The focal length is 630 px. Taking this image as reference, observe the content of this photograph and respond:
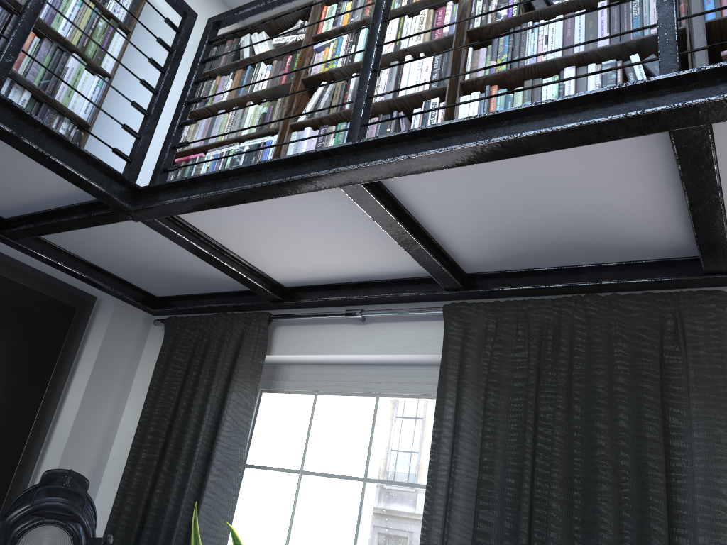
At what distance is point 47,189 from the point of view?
2.36m

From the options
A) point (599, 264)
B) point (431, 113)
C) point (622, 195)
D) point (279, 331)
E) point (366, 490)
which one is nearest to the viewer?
point (622, 195)

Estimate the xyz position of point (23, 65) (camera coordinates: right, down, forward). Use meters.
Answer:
(-1.43, -0.76, 2.64)

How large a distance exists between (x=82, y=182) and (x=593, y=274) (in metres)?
1.76

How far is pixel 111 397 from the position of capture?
3139 millimetres

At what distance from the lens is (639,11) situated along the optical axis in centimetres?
234

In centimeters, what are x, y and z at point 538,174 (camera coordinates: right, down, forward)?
(49, -20, 175)

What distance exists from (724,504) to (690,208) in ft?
2.59

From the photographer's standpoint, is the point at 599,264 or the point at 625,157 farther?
the point at 599,264

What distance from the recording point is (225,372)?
279cm

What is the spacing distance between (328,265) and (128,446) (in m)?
1.43

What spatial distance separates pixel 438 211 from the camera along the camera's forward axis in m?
2.03

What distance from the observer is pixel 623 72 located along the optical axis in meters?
2.28

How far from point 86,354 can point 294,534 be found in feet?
4.58

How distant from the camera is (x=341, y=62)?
10.3ft

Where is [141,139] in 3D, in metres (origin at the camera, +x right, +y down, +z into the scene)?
(-0.81, -0.39, 2.29)

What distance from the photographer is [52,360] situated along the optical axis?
9.90ft

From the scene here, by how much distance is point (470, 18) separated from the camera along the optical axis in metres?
1.82

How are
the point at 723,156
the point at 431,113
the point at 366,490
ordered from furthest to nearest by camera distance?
the point at 431,113 → the point at 366,490 → the point at 723,156

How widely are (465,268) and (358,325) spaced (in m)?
0.56

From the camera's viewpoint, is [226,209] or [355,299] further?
[355,299]

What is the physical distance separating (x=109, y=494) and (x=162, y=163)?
1703 millimetres
